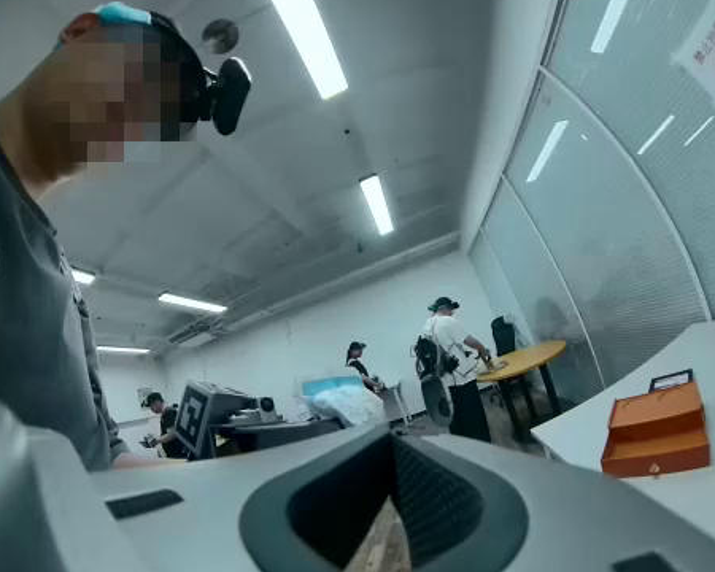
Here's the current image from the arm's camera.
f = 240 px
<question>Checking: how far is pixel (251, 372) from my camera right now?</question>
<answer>15.5 ft</answer>
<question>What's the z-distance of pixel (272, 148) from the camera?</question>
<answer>8.6 ft</answer>
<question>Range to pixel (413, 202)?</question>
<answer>13.4 ft</answer>
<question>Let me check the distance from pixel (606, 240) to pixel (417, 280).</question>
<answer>11.1 ft</answer>
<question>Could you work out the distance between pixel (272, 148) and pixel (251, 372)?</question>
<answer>13.7 ft</answer>
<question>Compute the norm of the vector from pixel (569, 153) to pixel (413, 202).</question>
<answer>10.3 ft</answer>
